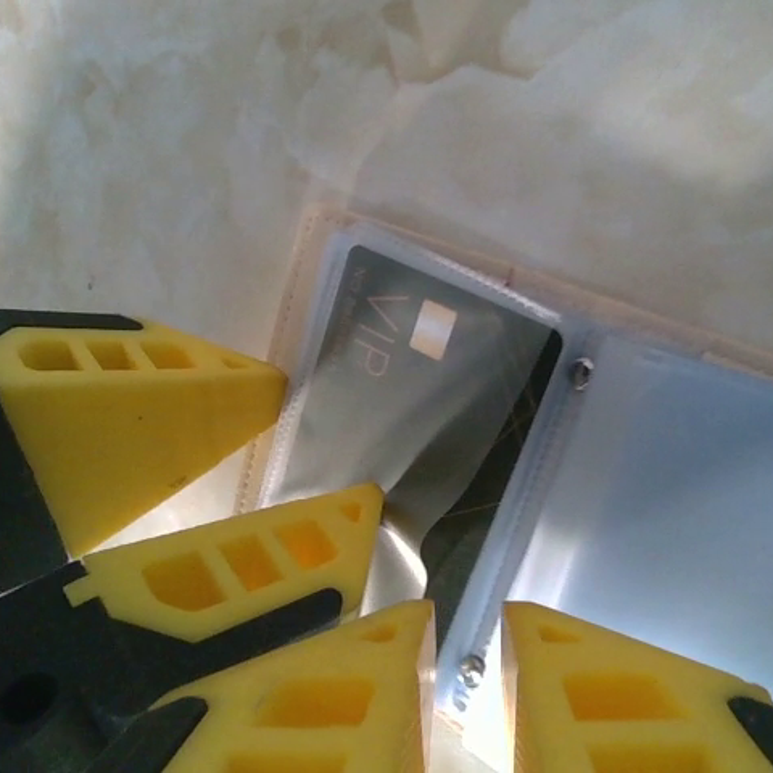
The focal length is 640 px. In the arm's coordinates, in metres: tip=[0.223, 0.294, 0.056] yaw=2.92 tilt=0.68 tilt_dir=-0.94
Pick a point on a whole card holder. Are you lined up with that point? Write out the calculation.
Whole card holder: pixel (739, 508)
Spot straight below the gripper: (570, 566)
Offset right in the image ≈ 0.032 m
Offset up in the image ≈ 0.014 m
Image right, in the arm's axes = (cos(yaw), sin(yaw)) = (cos(2.92), sin(2.92)) = (-0.976, 0.220)
Image up, in the arm's axes = (-sin(yaw), cos(yaw)) = (-0.220, -0.976)
Move = offset right · image right + offset up · image up = 0.032 · (-0.976, 0.220) + 0.014 · (-0.220, -0.976) = (-0.034, -0.007) m
Target = tip + move = (0.223, 0.294) + (-0.034, -0.007) = (0.189, 0.287) m
Distance to move = √((-0.034)² + (-0.007)²) = 0.035 m
Lined up (within 0.02 m)? 0.035 ≥ 0.02, so no
